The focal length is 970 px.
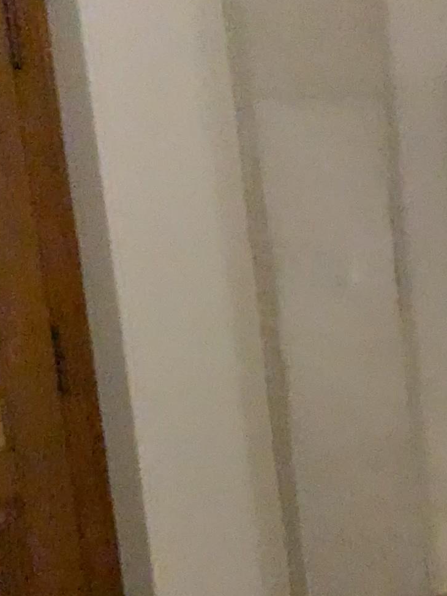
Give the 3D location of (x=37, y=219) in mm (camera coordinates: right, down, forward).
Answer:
(-583, -245, 3127)

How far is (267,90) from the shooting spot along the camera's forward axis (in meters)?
3.14

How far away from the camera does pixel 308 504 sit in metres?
3.19

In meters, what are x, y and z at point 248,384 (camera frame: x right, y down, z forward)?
(0.08, 0.29, 3.22)

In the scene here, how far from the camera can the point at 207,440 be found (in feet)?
10.3

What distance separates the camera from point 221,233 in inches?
126

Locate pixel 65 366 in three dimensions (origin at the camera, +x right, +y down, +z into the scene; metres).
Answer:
(-0.51, 0.22, 3.17)

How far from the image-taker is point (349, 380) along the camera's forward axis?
10.8ft

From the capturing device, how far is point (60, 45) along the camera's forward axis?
10.0 feet

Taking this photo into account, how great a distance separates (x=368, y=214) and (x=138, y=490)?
1215 mm

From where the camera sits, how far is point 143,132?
305cm

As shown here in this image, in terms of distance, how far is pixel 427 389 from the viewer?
362cm

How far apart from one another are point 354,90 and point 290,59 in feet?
0.91

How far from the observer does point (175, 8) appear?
10.2 feet
